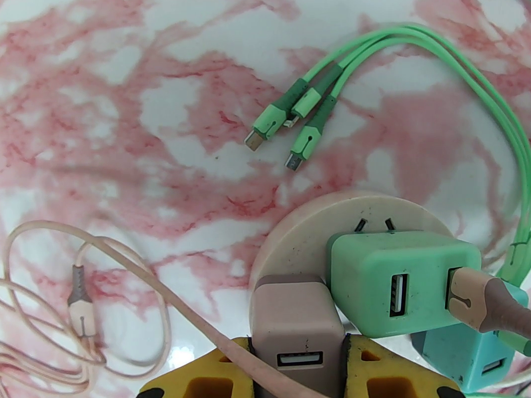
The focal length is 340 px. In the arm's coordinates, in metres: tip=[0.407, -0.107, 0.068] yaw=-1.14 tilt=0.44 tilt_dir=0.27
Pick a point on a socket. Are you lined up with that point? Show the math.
Socket: at (292, 244)
Where the gripper would land: (279, 343)
Gap right in the picture: about 0.007 m
Gap up in the picture: about 0.023 m
Picture right, in the arm's axes = (cos(yaw), sin(yaw)) = (cos(-1.14), sin(-1.14)) = (0.418, -0.909)
Picture up, in the arm's axes = (-sin(yaw), cos(yaw)) = (0.909, 0.418)
Move = gap right * picture right + gap up * picture up = 0.007 * (0.418, -0.909) + 0.023 * (0.909, 0.418) = (0.024, 0.003) m
New position = tip + move = (0.407, -0.107) + (0.024, 0.003) = (0.431, -0.104) m
Distance to move = sqrt(0.024^2 + 0.003^2) = 0.024 m
Lined up (within 0.02 m)? 0.024 >= 0.02, so no
